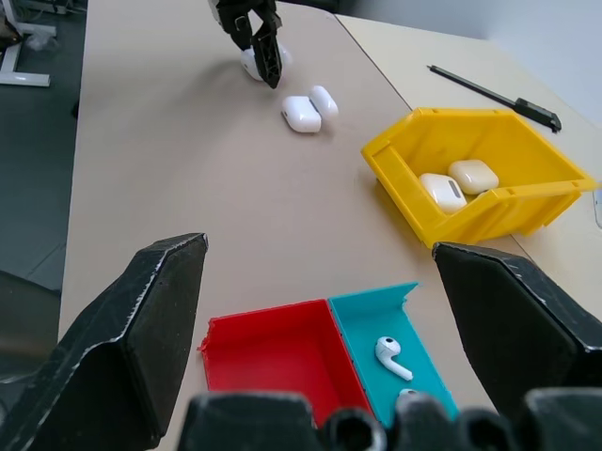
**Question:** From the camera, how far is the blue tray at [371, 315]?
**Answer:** It's 0.265 m away.

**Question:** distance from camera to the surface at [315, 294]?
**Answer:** Around 0.268 m.

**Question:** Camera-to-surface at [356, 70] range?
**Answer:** Close to 0.543 m.

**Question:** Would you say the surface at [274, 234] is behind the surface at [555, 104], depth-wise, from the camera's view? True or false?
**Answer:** False

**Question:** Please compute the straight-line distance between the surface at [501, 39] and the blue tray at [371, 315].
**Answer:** roughly 0.840 m

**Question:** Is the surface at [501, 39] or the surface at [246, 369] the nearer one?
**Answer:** Going with the surface at [246, 369].

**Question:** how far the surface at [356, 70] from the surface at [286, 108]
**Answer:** ~0.198 m

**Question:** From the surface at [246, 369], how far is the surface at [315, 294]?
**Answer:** I get 0.075 m.

